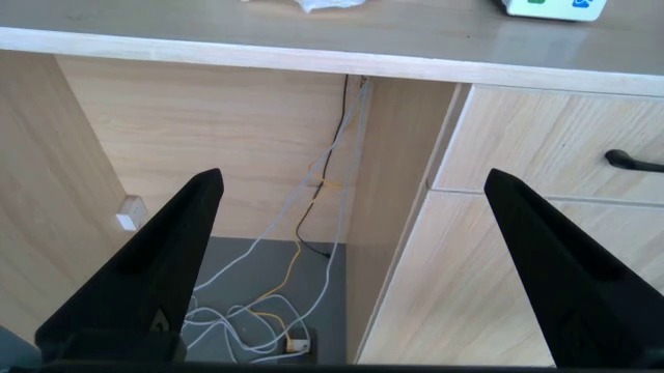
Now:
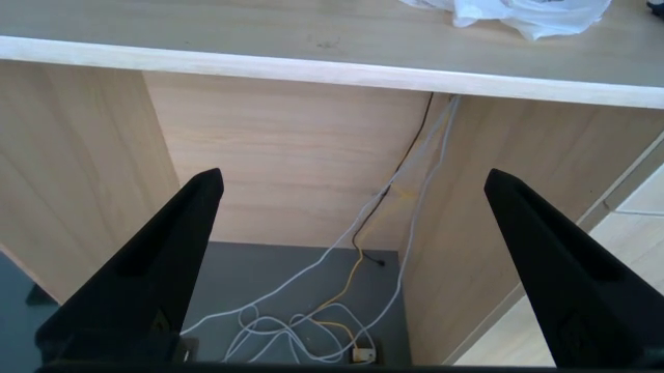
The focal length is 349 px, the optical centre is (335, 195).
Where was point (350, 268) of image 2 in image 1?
[294, 260]
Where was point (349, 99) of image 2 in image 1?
[266, 88]
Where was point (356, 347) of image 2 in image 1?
[289, 338]
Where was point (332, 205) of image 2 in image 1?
[271, 196]
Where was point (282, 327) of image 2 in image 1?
[218, 318]
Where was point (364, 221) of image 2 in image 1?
[306, 212]
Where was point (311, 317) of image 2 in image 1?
[249, 308]
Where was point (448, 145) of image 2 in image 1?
[368, 134]
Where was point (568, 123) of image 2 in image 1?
[416, 103]
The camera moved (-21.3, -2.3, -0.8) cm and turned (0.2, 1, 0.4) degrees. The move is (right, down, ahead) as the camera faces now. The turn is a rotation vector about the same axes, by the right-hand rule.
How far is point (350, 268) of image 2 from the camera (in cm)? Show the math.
Same point in image 1: (294, 260)
Lens distortion: small
Without the rotation = (294, 260) rotated by (-0.2, -1, -0.4) degrees = (288, 262)
Disparity in x = 288 - 350 = -62 px
Pixels from centre = 288 - 335 = -47 px
Depth = (focal length * move right - pixels from centre * move ahead) / disparity = (349 * (-21.3) - (-47) * (-0.8)) / (-62) = (-7433.7 - 37.6) / (-62) = -7471.3 / (-62) = 120.5 cm
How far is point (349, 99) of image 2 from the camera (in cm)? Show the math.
Same point in image 1: (266, 88)
Lens distortion: small
Without the rotation = (266, 88) rotated by (-0.2, -1, -0.4) degrees = (259, 89)
Disparity in x = 259 - 349 = -90 px
Pixels from centre = 259 - 335 = -76 px
Depth = (focal length * move right - pixels from centre * move ahead) / disparity = (349 * (-21.3) - (-76) * (-0.8)) / (-90) = (-7433.7 - 60.8) / (-90) = -7494.5 / (-90) = 83.3 cm
